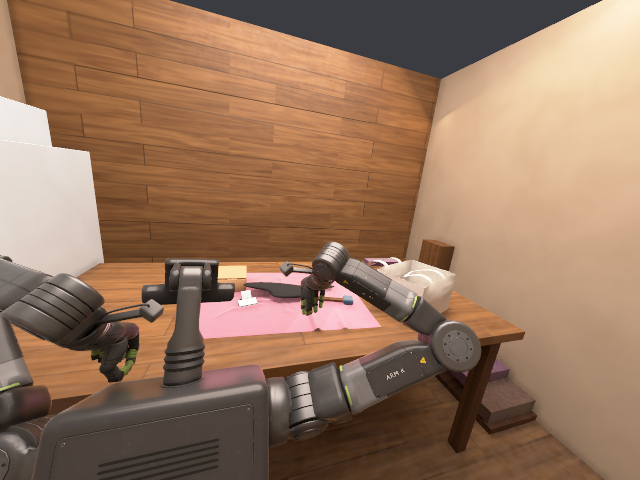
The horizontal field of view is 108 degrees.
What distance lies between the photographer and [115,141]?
5.271 feet

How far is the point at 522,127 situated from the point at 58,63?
2.940m

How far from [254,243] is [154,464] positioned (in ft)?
5.938

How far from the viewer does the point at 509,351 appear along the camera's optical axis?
1.562 m

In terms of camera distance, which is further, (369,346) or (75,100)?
(75,100)

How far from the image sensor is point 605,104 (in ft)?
3.826

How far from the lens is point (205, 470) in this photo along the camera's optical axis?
327 mm

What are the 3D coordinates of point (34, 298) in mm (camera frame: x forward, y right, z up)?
(288, -353, -72)

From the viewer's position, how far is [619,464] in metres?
1.099

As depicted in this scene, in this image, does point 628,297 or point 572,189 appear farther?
point 572,189

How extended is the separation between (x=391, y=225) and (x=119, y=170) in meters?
2.324

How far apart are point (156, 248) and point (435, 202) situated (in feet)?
8.028

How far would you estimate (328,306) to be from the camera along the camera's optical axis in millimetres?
1035

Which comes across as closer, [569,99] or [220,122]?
[569,99]

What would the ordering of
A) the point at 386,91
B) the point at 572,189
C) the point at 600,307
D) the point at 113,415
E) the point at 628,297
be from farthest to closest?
1. the point at 386,91
2. the point at 572,189
3. the point at 600,307
4. the point at 628,297
5. the point at 113,415

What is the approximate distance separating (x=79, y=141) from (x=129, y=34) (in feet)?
2.501

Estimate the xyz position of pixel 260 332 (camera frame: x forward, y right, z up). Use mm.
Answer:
(818, -208, -324)

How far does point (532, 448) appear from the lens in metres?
1.255

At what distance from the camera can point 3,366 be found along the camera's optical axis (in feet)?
1.227

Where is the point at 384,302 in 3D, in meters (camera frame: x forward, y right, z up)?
(0.501, 0.138, -0.134)

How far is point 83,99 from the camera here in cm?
150.5

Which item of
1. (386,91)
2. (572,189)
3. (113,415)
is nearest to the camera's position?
(113,415)

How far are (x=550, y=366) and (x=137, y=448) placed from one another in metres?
1.945
